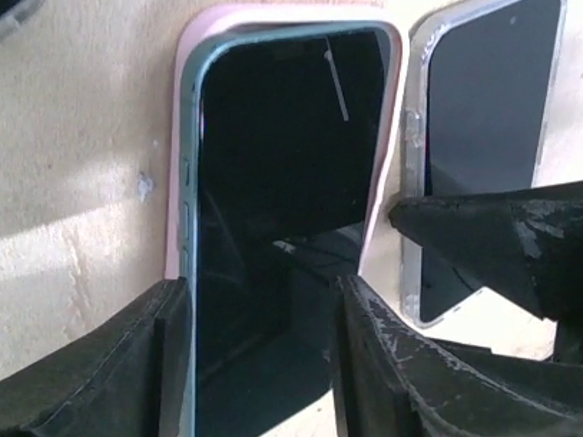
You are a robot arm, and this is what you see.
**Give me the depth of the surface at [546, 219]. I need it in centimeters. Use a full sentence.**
From the lens, the surface at [546, 219] is about 21.0 centimeters away.

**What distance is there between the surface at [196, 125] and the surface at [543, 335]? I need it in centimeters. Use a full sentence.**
The direct distance between the surface at [196, 125] and the surface at [543, 335] works out to 34.7 centimeters.

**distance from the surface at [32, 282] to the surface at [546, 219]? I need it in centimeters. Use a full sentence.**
The surface at [32, 282] and the surface at [546, 219] are 16.4 centimeters apart.

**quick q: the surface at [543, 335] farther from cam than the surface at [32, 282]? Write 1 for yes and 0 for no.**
1

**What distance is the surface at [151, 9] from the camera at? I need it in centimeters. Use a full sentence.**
The camera's distance to the surface at [151, 9] comes out to 14.6 centimeters.

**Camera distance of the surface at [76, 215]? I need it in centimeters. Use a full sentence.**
The z-distance from the camera to the surface at [76, 215] is 16.1 centimeters.

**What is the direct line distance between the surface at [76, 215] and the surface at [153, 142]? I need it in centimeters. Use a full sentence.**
The surface at [76, 215] and the surface at [153, 142] sit about 2.8 centimeters from each other.

